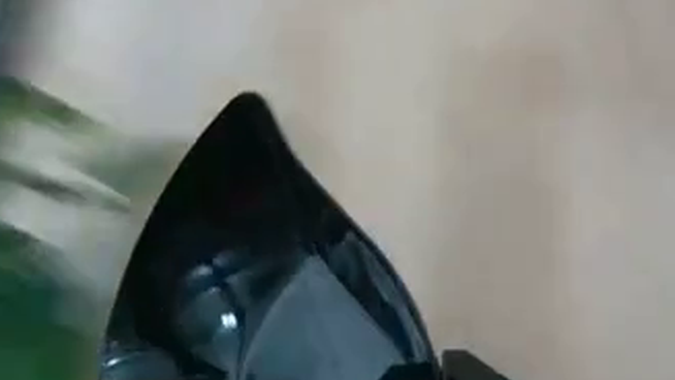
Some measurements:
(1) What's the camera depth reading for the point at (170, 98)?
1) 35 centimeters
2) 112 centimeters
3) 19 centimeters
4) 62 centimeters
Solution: 1
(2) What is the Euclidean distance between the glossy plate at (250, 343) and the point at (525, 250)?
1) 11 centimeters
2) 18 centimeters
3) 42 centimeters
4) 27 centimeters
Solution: 1
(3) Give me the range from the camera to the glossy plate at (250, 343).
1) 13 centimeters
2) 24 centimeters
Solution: 1
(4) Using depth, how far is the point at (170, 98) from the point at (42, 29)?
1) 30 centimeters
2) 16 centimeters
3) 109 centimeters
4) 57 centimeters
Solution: 2
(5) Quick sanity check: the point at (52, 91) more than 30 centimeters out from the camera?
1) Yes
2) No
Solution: 1
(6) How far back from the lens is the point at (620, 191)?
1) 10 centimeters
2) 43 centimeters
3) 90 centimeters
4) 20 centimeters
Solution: 4
